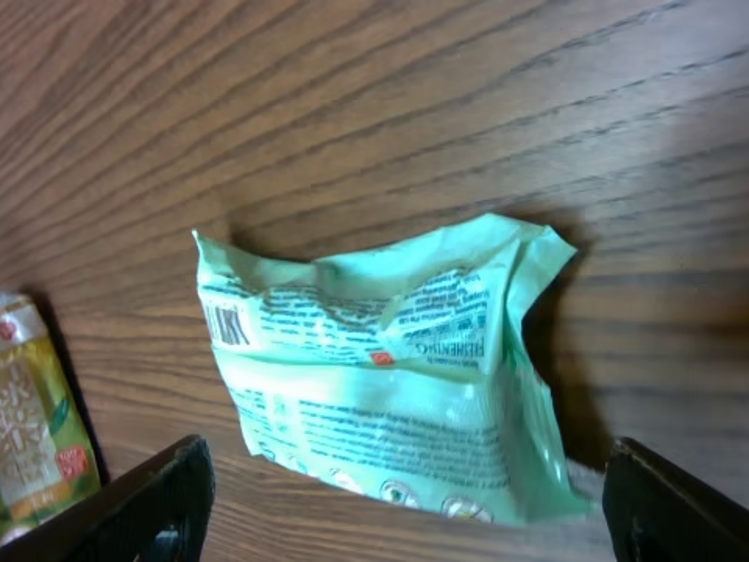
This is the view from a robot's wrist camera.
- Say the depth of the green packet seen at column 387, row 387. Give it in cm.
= 12.5
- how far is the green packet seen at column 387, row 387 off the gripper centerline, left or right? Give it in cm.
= 0.4 left
